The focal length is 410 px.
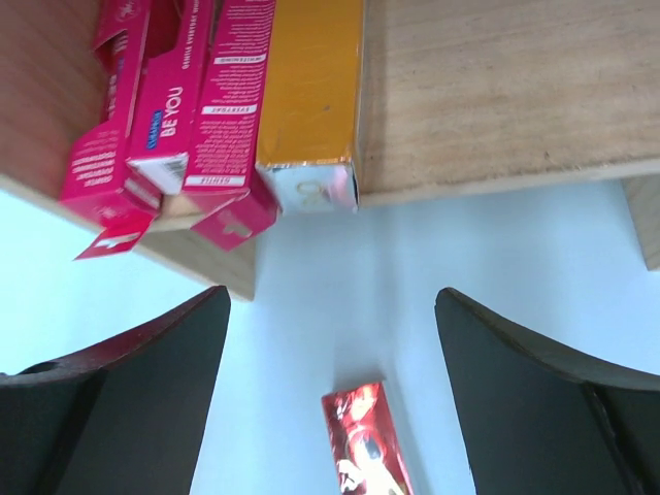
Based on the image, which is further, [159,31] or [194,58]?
[159,31]

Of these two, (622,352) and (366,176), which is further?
(622,352)

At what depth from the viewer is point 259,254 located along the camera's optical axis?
17.33 inches

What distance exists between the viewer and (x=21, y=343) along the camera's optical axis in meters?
0.469

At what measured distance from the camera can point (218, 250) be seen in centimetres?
35.4

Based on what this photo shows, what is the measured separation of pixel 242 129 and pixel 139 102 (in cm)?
6.2

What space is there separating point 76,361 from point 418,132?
17.5cm

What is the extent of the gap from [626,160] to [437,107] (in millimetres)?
88

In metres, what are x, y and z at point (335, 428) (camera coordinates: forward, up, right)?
(0.332, -0.147, 0.001)

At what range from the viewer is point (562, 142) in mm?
185

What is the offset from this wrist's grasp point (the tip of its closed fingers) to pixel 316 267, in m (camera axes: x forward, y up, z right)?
(0.273, -0.001, -0.018)

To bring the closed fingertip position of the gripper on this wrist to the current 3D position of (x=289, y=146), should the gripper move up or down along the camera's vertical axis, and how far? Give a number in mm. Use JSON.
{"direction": "up", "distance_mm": 57}

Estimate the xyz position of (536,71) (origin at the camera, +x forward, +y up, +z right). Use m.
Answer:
(0.200, 0.089, 0.101)

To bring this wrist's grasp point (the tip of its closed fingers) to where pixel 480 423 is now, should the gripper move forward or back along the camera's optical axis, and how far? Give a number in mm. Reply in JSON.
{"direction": "back", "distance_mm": 43}

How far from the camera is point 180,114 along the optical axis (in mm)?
190

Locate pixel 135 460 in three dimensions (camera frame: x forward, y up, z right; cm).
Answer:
(8.2, -4.3, -4.1)

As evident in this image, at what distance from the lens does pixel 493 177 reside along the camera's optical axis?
187mm

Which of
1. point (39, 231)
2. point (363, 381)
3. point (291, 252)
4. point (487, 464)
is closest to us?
point (487, 464)

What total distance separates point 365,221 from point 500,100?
23.8 centimetres

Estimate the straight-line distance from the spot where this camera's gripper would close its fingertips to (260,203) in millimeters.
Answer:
59

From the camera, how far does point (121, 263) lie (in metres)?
0.476

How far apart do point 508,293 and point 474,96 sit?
0.227 metres

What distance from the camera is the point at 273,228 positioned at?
447mm

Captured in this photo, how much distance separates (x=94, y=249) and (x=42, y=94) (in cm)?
7.8

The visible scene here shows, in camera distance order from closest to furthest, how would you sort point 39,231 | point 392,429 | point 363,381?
point 392,429 → point 363,381 → point 39,231

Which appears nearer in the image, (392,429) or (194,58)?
(194,58)

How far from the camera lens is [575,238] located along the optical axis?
376 mm
